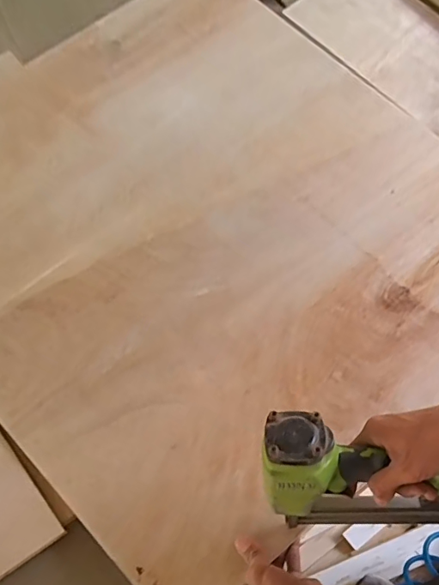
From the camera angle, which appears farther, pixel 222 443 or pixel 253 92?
pixel 253 92

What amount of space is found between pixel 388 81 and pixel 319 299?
0.383m

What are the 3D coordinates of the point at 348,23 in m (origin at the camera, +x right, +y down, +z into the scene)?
(0.211, -0.377, 0.917)

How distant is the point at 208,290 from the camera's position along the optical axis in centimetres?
69.6

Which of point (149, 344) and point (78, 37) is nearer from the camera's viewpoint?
point (149, 344)

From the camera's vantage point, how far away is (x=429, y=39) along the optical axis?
0.892 metres

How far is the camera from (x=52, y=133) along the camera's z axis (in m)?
0.873

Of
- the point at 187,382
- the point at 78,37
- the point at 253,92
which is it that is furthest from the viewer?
the point at 78,37

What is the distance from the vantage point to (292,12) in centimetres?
94.6

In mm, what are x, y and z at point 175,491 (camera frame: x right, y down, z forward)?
(-53, 233, 561)

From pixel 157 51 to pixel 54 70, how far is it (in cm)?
15.4

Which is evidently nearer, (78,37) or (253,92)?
(253,92)

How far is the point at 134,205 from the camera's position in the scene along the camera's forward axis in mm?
790

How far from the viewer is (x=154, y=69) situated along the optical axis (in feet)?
3.005

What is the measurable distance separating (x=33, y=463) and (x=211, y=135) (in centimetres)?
51.8

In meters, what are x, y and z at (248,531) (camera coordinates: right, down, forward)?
(0.028, 0.267, 0.517)

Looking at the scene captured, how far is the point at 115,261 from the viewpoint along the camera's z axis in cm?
74.5

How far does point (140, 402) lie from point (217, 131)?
1.385 feet

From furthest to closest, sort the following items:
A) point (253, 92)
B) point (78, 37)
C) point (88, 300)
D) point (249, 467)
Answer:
1. point (78, 37)
2. point (253, 92)
3. point (88, 300)
4. point (249, 467)

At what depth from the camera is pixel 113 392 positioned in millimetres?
636

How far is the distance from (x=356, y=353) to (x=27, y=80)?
644mm

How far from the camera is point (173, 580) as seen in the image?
0.498 m

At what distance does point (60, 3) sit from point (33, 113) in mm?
232
